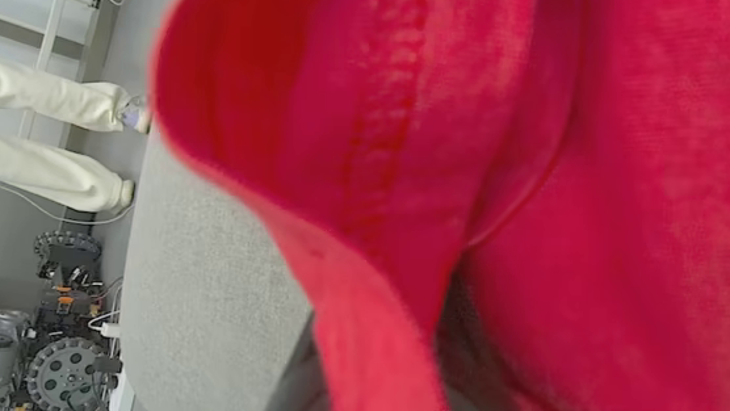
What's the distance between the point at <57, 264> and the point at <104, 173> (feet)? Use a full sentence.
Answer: A string stretched from the point at <57, 264> to the point at <104, 173> would measure 1.3 ft.
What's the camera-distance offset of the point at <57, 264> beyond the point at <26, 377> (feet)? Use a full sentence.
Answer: Along the depth axis, the point at <57, 264> lies beyond the point at <26, 377> by 1.5 ft.
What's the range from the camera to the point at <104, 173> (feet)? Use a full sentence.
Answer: The distance from the camera to the point at <104, 173> comes out to 7.9 ft.
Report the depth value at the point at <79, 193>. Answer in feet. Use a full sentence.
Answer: The point at <79, 193> lies at roughly 7.7 ft from the camera.
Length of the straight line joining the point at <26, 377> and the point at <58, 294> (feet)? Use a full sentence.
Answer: In the real scene, the point at <26, 377> and the point at <58, 294> are separated by 1.0 ft, point to point.
